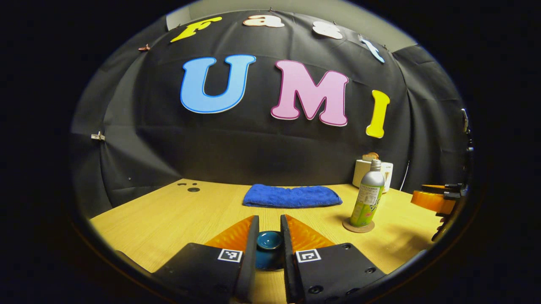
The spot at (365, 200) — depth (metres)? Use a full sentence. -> The estimated depth of the spot at (365, 200) from the camera is 0.256 m.
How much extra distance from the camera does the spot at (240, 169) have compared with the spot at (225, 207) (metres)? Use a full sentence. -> The camera's distance to the spot at (240, 169) is greater than its distance to the spot at (225, 207) by 0.213 m.
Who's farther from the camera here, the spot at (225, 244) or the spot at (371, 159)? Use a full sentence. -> Between the spot at (225, 244) and the spot at (371, 159), the more distant from the lens is the spot at (371, 159).
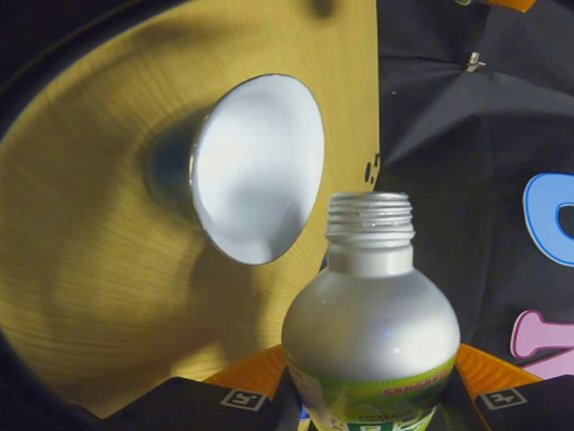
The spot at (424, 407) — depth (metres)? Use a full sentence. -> The estimated depth of the spot at (424, 407) from the camera is 0.062 m.
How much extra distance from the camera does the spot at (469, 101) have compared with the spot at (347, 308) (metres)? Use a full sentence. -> The camera's distance to the spot at (469, 101) is greater than its distance to the spot at (347, 308) by 0.337 m.
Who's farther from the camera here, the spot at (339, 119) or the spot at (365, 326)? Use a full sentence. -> Between the spot at (339, 119) and the spot at (365, 326), the more distant from the lens is the spot at (339, 119).
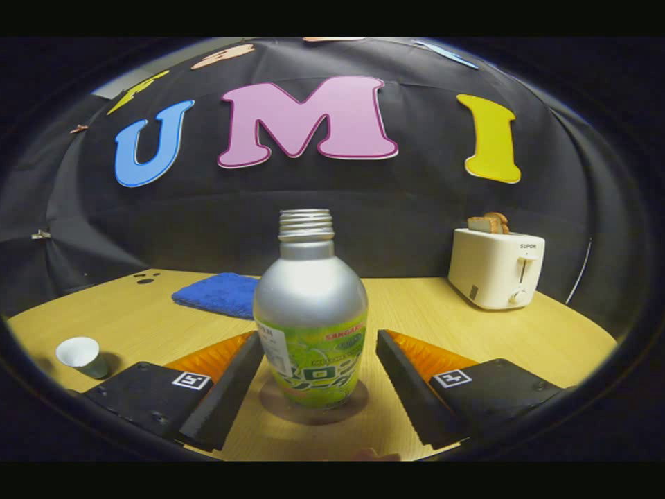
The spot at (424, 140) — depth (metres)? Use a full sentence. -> The estimated depth of the spot at (424, 140) from the camera is 0.334 m.
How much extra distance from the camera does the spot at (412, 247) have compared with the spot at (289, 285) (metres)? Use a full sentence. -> The camera's distance to the spot at (412, 247) is greater than its distance to the spot at (289, 285) by 0.337 m.
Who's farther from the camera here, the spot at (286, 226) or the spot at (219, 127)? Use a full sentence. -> Between the spot at (286, 226) and the spot at (219, 127), the more distant from the lens is the spot at (219, 127).
